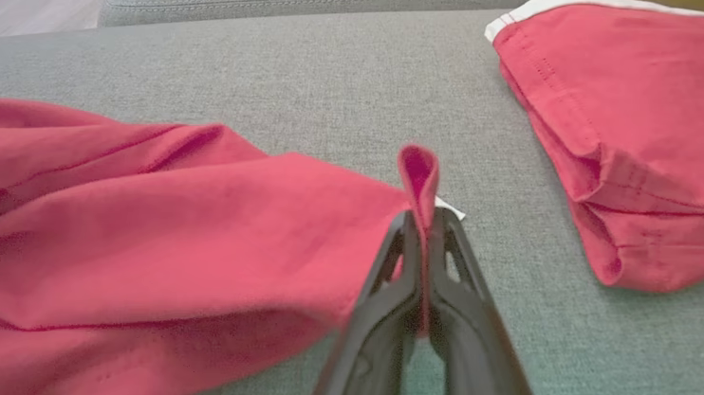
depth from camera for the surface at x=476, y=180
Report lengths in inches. Close to 7.4 inches.
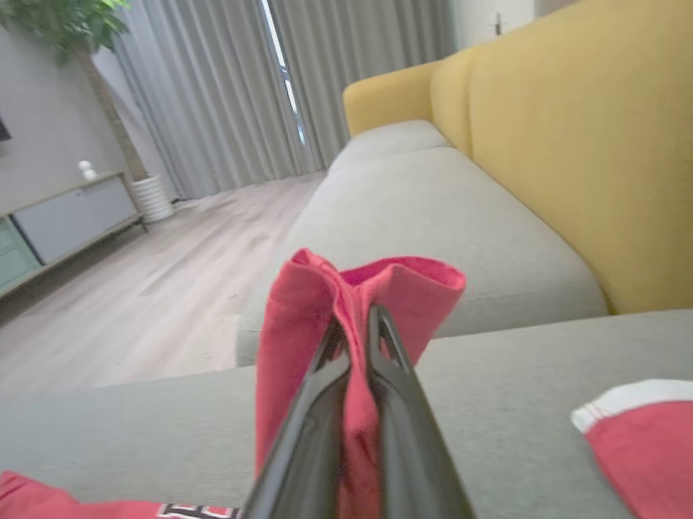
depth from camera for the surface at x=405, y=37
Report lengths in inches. Close to 121.1 inches.
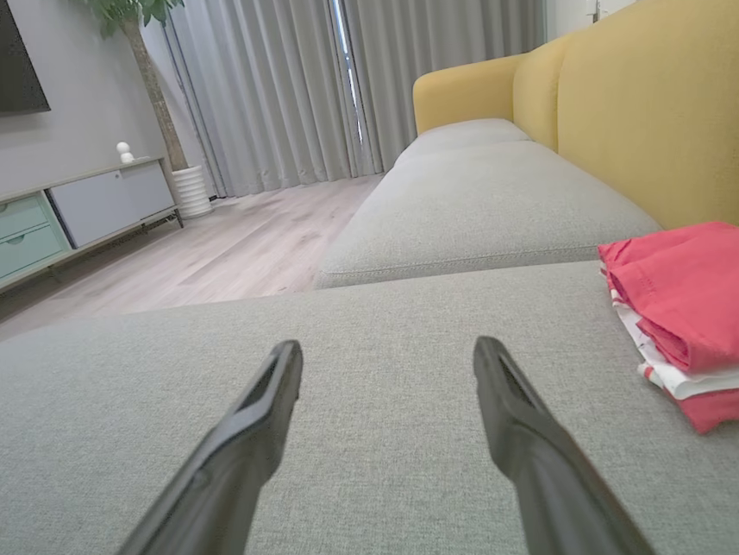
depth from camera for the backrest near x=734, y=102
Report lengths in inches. Close to 19.3 inches.
